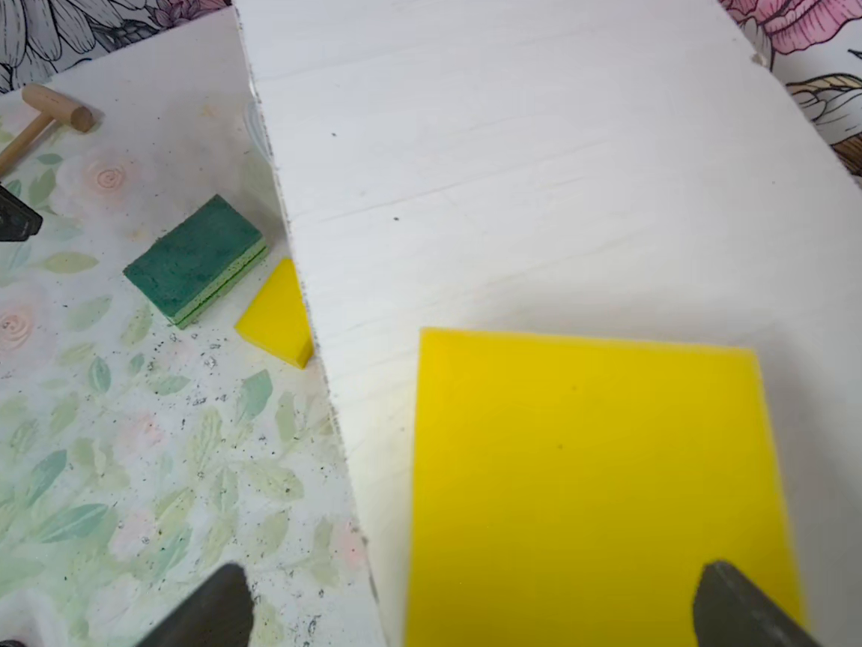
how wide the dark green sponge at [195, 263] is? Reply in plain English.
To fit around the dark green sponge at [195, 263], the fingers should spread 7.7 centimeters.
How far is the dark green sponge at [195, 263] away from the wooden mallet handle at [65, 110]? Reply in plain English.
Between the dark green sponge at [195, 263] and the wooden mallet handle at [65, 110], the distance is 27.4 centimeters.
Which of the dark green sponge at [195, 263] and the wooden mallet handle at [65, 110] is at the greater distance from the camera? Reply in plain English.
Of the dark green sponge at [195, 263] and the wooden mallet handle at [65, 110], the one with the larger depth is the wooden mallet handle.
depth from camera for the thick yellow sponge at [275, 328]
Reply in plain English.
The camera is separated from the thick yellow sponge at [275, 328] by 48.4 centimeters.
